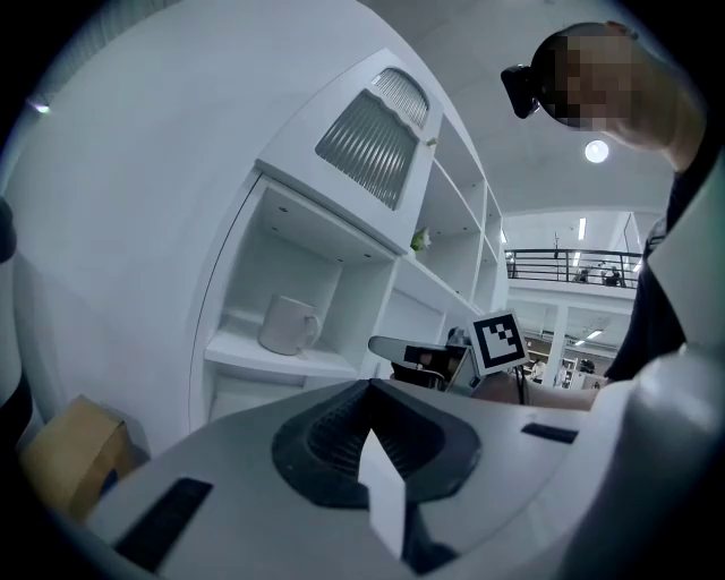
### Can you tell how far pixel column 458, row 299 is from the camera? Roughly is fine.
Approximately 53 cm.

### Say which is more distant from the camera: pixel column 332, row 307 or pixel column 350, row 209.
Pixel column 332, row 307.

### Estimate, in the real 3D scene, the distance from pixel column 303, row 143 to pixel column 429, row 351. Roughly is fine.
Approximately 33 cm.

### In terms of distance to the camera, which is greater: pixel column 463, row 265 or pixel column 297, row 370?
Pixel column 463, row 265.

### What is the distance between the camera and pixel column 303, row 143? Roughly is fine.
Approximately 20 cm.

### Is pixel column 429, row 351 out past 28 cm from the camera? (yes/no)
No.

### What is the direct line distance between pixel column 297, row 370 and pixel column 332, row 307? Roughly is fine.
Approximately 26 cm.

